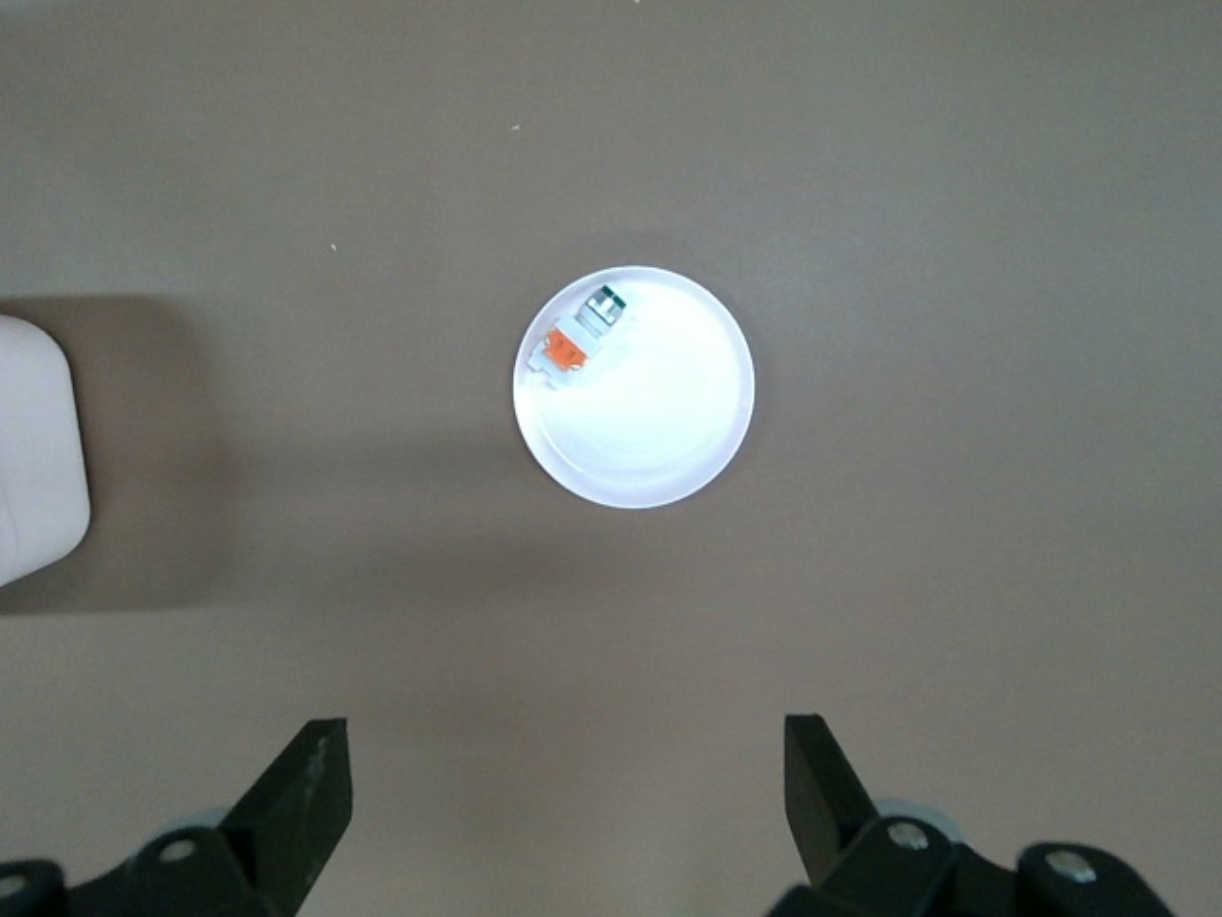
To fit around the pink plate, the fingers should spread 18.7 cm.
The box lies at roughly 53.5 cm from the camera.
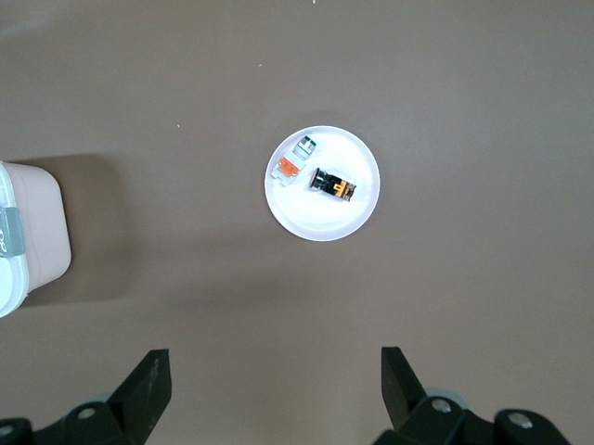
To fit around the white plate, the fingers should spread 18.6 cm.
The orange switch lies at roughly 56.6 cm from the camera.
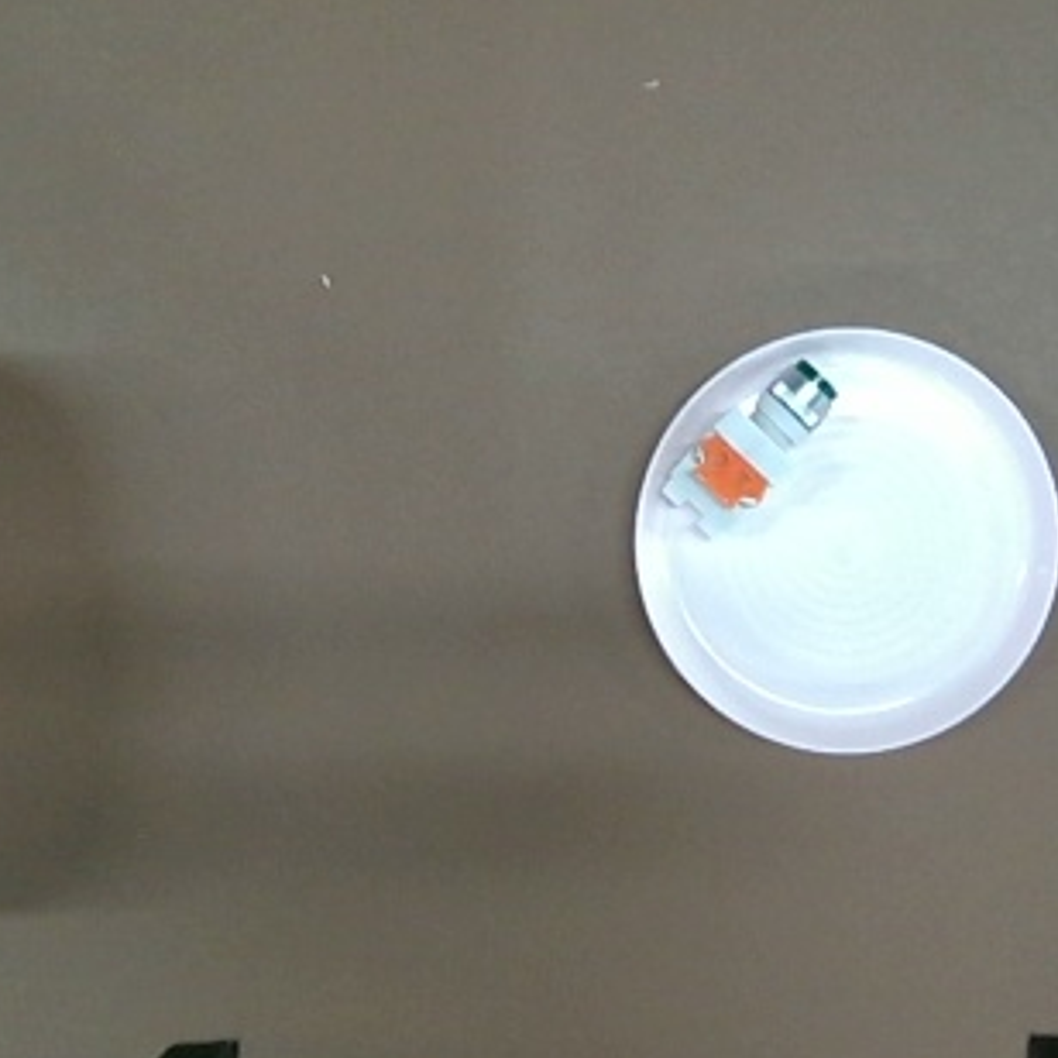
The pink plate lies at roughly 59.5 cm from the camera.
